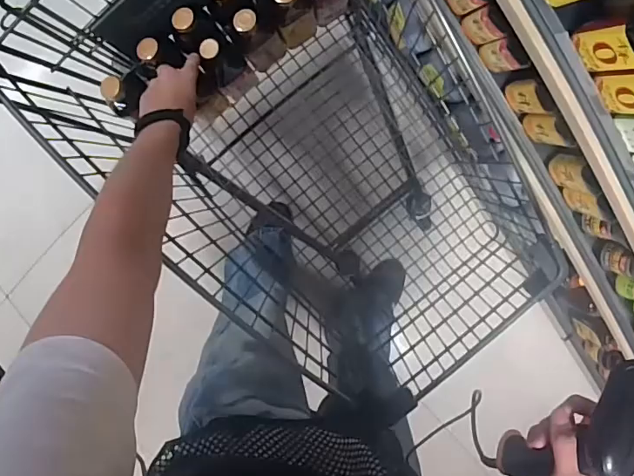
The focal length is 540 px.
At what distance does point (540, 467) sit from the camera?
43.5 centimetres

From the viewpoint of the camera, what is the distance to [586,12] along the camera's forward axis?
0.59m

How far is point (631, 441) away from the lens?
0.34m

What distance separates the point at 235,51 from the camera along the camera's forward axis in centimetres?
72.9

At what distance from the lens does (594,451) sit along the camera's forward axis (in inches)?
13.51

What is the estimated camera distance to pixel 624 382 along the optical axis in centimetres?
35.5

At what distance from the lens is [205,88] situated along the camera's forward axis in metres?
0.75

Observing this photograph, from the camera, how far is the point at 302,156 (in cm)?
94.5
